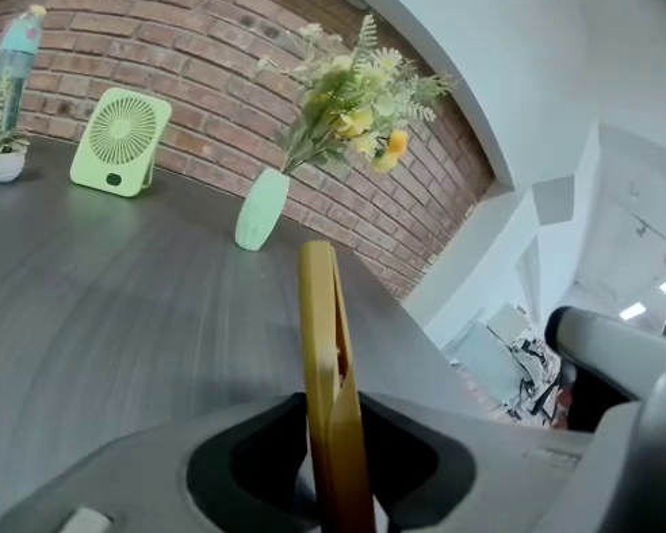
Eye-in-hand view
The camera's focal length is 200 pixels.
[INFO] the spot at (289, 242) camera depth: 44.4 cm
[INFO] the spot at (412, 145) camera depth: 64.8 cm
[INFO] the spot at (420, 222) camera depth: 83.3 cm
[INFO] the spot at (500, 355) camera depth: 117.3 cm
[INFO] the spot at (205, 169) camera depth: 47.5 cm
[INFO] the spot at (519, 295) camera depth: 187.3 cm
